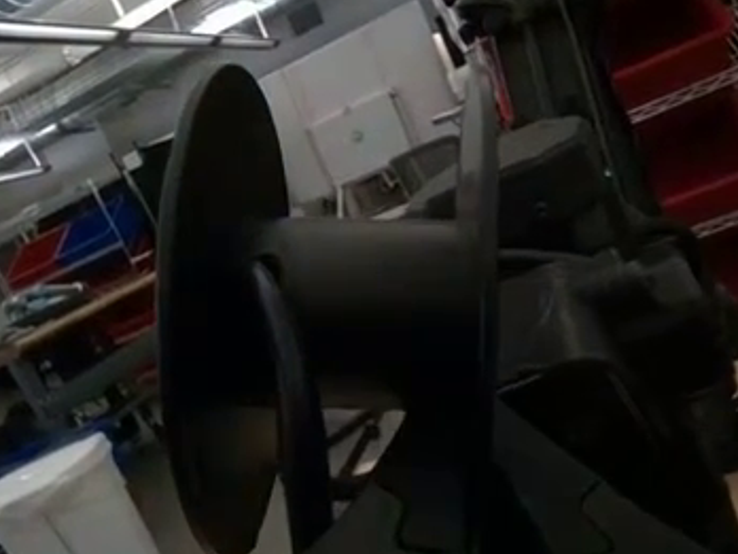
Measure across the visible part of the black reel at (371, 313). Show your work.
True size ~ 4.7 cm
Edges: (159, 311), (494, 315)
Size in the image = sqrt((494 - 159)**2 + (315 - 311)**2) = 335 px
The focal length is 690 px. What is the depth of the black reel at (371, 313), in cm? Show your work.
Depth = focal length * true size / size in the image = 690 * 4.7 / 335 = 9.7 cm
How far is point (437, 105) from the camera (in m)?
4.554
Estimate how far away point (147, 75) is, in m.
5.078
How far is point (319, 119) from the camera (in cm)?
472.2
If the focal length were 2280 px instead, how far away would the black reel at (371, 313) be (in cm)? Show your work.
Depth = focal length * true size / size in the image = 2280 * 4.7 / 335 = 32.0 cm
